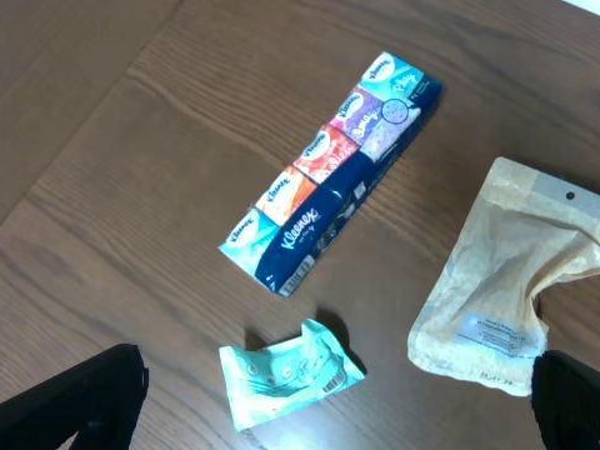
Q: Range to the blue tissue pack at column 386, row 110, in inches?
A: Roughly 15.8in.
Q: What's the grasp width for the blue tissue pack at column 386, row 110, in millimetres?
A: Something like 78mm.
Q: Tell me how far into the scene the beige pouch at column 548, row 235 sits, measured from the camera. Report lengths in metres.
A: About 0.374m.
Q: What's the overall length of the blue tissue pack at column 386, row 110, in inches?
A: Roughly 10.4in at its longest.
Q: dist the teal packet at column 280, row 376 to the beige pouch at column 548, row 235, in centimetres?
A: Somewhere around 28.1cm.
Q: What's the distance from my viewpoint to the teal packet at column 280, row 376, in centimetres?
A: Estimated at 37.9cm.
